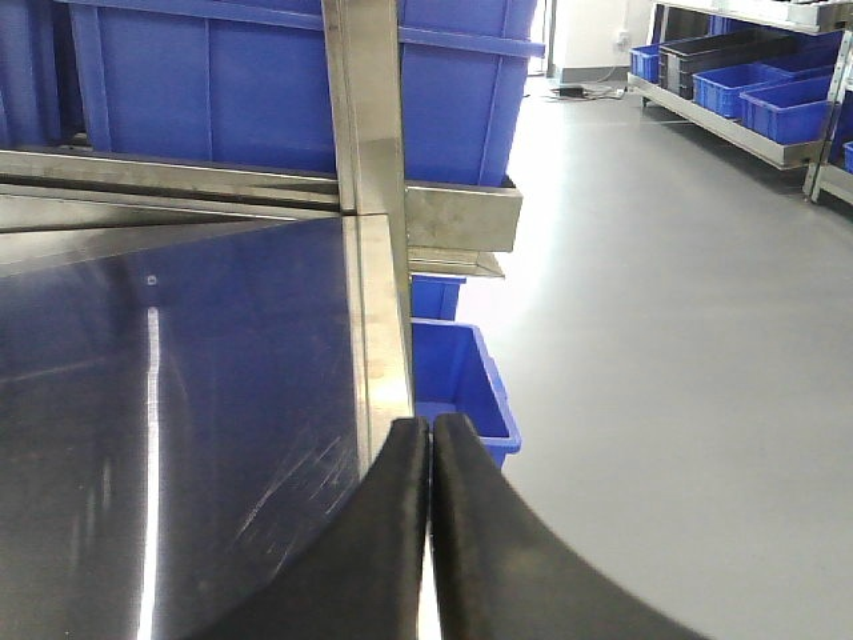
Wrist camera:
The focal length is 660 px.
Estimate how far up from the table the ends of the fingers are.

The fingertips are 150 millimeters off the table.

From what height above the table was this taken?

The camera is 233 millimeters above the table.

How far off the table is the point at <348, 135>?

Relative to the table, the height of the point at <348, 135> is 80 millimeters.

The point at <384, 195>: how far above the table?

Measured up from the table, the point at <384, 195> is at 22 millimeters.

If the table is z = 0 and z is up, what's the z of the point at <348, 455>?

Relative to the table, the height of the point at <348, 455> is 0 millimeters.

